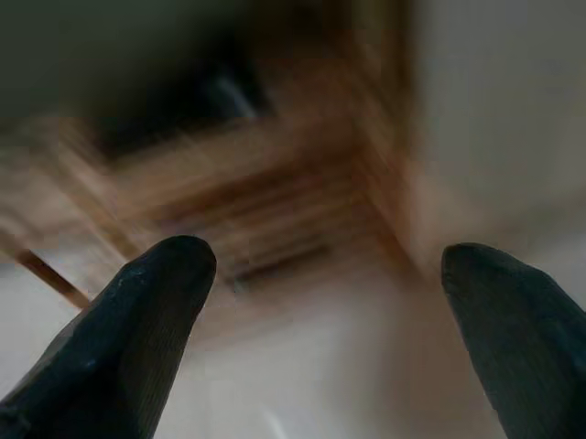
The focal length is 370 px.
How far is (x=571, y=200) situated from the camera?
76.4 cm

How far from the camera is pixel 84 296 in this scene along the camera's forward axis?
0.586 metres

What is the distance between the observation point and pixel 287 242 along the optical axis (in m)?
0.775

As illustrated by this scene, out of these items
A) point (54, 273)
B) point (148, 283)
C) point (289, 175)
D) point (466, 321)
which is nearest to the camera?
point (148, 283)

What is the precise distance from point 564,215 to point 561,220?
16 millimetres

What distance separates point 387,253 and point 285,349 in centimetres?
29.7

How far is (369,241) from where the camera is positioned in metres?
0.834

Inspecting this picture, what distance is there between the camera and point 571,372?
60 mm

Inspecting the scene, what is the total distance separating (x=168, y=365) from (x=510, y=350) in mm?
67

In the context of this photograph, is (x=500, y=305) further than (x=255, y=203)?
No

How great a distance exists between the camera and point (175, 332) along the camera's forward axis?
77 mm

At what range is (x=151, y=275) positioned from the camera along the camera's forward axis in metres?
0.071

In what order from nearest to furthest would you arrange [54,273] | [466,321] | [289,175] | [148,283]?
[148,283], [466,321], [54,273], [289,175]

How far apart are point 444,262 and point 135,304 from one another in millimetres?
76

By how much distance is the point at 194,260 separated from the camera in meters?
0.086

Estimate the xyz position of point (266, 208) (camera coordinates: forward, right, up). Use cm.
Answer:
(72.4, -5.9, 2.1)

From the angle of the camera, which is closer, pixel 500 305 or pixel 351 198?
pixel 500 305

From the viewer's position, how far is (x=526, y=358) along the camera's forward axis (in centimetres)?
6.8

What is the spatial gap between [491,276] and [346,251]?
0.767 m

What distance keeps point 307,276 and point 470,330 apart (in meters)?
0.740

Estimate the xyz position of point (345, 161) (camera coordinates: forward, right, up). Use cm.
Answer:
(70.7, 9.1, 10.8)

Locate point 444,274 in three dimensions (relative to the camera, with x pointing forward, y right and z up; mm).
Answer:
(101, 40, -15)

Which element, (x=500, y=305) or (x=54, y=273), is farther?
(x=54, y=273)
